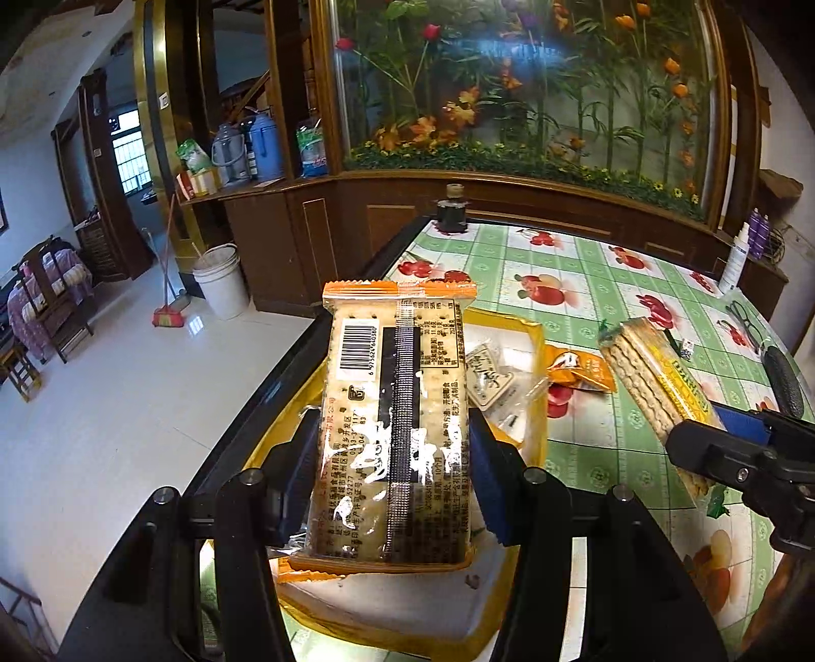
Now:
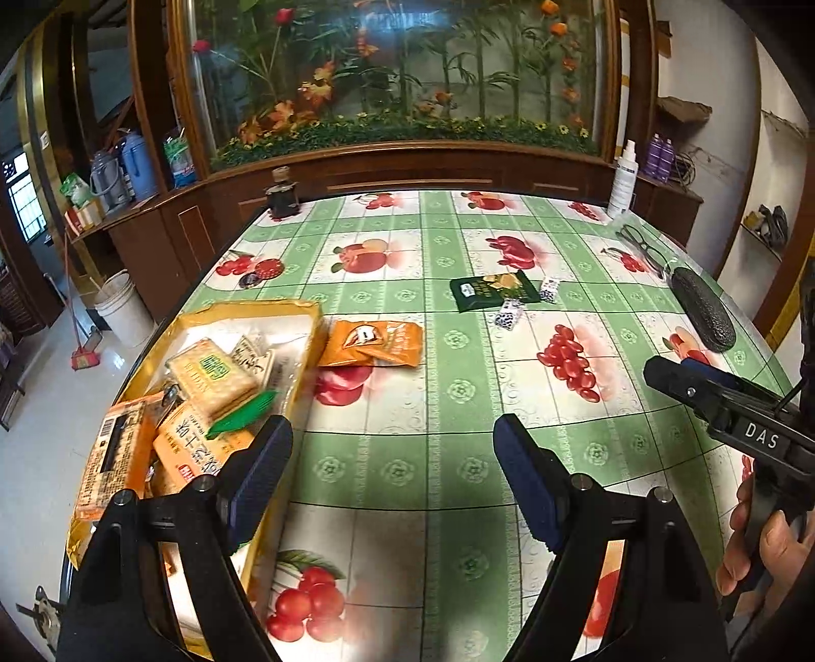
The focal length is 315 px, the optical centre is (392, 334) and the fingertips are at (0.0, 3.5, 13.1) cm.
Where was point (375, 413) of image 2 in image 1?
[579, 427]
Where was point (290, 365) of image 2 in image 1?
[524, 376]
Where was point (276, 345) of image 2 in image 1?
[508, 355]
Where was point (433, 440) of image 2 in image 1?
[621, 454]
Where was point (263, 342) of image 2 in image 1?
[499, 351]
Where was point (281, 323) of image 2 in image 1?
[510, 336]
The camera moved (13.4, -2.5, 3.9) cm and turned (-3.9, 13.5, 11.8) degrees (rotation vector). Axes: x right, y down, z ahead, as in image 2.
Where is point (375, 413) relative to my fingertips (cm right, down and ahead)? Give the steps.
Same point in image 1: (579, 427)
Lens distortion: too large to triangulate
Depth ≈ 23.9 cm
Right of the camera = (x - centre x) · depth / focal length = (375 - 392) · 23.9 / 315 = -1.3 cm
Down from the camera = (y - centre y) · depth / focal length = (413 - 334) · 23.9 / 315 = 6.0 cm
From the fingertips = (right, down, depth) - fingertips = (-1.3, 6.0, 23.9) - (0.0, 3.5, 13.1) = (-1.3, 2.5, 10.8) cm
Between the fingers? no
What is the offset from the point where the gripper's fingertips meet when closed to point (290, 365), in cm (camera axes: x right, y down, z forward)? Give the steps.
Same point in image 1: (524, 376)
Lens distortion: too large to triangulate
Depth ≈ 23.1 cm
Right of the camera ≈ -7.8 cm
Down from the camera ≈ 2.4 cm
From the fingertips = (right, down, depth) - fingertips = (-7.8, 2.4, 23.1) - (0.0, 3.5, 13.1) = (-7.8, -1.1, 10.0) cm
Between the fingers? no
